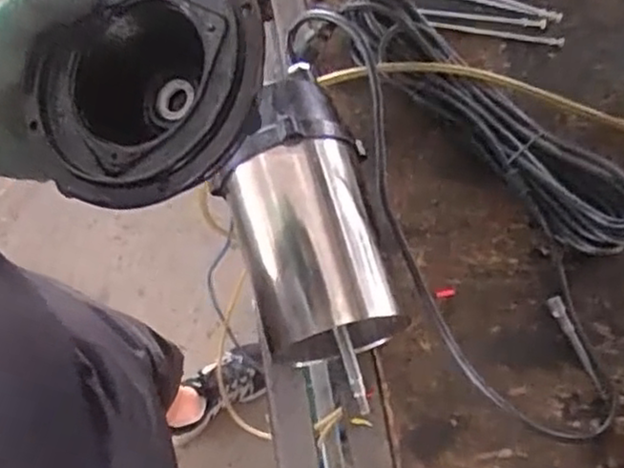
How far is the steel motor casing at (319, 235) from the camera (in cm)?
59.2
